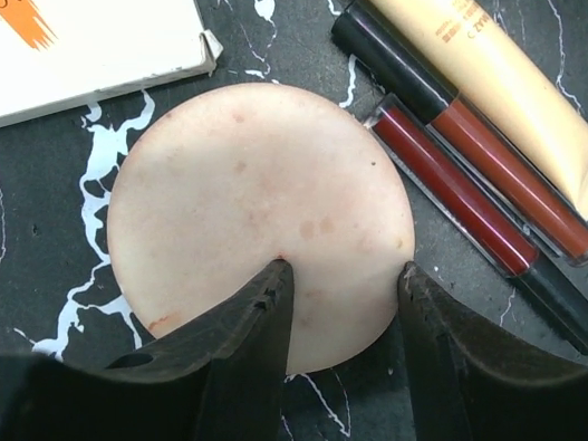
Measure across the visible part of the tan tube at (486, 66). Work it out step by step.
Real span ≈ 1.8 cm
Opposite edges: (462, 91), (512, 42)
Apparent span = √((512 − 462)² + (91 − 42)²) = 70 px
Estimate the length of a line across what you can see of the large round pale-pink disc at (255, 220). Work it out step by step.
Real span ≈ 8.7 cm
Opposite edges: (115, 181), (405, 262)
Apparent span = √((405 − 115)² + (262 − 181)²) = 301 px
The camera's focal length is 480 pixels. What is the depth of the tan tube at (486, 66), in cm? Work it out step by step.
Distance from the camera = focal length × real span / apparent span = 480 × 1.8 / 70 = 12.3 cm
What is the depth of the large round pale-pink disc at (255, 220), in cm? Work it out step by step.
Distance from the camera = focal length × real span / apparent span = 480 × 8.7 / 301 = 13.9 cm
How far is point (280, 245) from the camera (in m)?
0.14
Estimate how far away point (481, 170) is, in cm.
14.2
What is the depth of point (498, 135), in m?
0.14
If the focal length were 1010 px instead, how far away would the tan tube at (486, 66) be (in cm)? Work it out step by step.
Distance from the camera = focal length × real span / apparent span = 1010 × 1.8 / 70 = 26.0 cm
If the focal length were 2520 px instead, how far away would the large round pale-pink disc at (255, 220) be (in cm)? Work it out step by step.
Distance from the camera = focal length × real span / apparent span = 2520 × 8.7 / 301 = 72.8 cm
